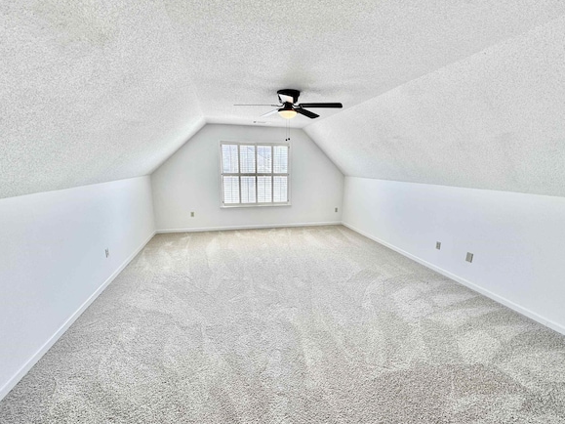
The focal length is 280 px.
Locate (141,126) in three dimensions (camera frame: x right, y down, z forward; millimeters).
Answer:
(-1329, -799, 2675)

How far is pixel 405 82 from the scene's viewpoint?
2482mm

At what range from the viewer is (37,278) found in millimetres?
2135

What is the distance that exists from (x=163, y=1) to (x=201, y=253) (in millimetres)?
3620

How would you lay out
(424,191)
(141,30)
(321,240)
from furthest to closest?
(321,240) > (424,191) > (141,30)

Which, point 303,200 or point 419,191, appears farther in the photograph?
point 303,200

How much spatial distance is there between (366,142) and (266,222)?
2.86 m

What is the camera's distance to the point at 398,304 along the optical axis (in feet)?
9.45

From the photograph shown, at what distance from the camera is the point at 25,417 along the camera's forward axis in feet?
5.25

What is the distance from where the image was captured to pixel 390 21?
5.03 feet

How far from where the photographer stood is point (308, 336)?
2.36m

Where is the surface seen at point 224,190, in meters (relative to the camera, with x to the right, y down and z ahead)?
(-1.19, -0.45, 5.81)

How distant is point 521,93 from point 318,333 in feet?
7.56

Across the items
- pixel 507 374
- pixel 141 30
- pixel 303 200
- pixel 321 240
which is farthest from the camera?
pixel 303 200

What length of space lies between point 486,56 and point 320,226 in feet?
15.5

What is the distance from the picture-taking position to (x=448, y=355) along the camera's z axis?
6.89ft

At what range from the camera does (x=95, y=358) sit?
210 centimetres

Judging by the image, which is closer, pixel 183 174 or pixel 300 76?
pixel 300 76

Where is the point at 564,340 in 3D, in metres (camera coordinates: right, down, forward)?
(2.36, 1.07, 2.26)

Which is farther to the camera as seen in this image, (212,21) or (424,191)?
(424,191)

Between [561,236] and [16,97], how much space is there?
3823 millimetres

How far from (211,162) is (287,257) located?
2.59 meters

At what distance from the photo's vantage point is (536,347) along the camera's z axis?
218 cm
